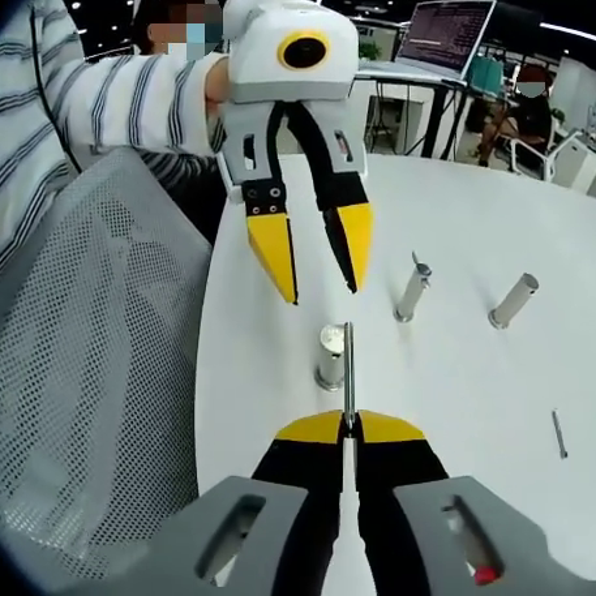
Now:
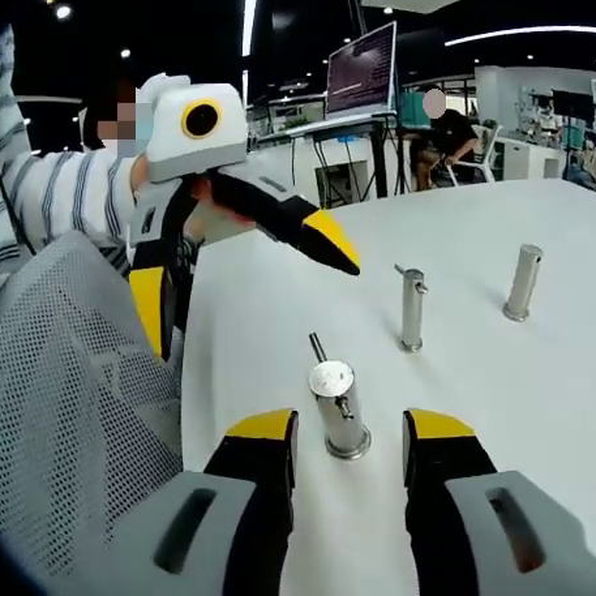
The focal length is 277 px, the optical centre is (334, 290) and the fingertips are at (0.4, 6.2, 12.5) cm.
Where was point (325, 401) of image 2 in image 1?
[326, 350]
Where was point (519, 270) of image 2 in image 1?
[512, 293]
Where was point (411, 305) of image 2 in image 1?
[413, 292]
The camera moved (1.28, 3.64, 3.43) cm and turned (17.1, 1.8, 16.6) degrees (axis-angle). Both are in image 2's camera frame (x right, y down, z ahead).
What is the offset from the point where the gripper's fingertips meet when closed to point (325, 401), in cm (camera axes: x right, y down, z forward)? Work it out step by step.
Match in image 1: (326, 350)
Lens distortion: small
Corrected for the turn = (326, 350) rotated by (-17.1, -1.8, -16.6) degrees = (348, 445)
Parallax in y = 445 - 401 = 44 px
Pixels from centre = 445 - 290 = 155 px
Depth = (focal length × move down - pixels from centre × move ahead) / parallax = (277 × 3.64 - 155 × 3.43) / 44 = (1008.28 - 531.65) / 44 = 476.63 / 44 = 10.8 cm
Right of the camera ≈ -0.4 cm
Down from the camera ≈ 4.6 cm
From the fingertips = (right, down, depth) - fingertips = (-0.4, 4.6, 10.8) - (0.4, 6.2, 12.5) = (-0.8, -1.6, -1.7) cm
Between the fingers? maybe
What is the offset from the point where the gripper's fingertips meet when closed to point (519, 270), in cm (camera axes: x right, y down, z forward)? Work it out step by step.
Match in image 1: (512, 293)
Lens distortion: too large to triangulate
Estimated depth ≈ 19.1 cm
Right of the camera ≈ 15.2 cm
Down from the camera ≈ -1.6 cm
From the fingertips = (right, down, depth) - fingertips = (15.2, -1.6, 19.1) - (0.4, 6.2, 12.5) = (14.8, -7.8, 6.6) cm
Between the fingers? no
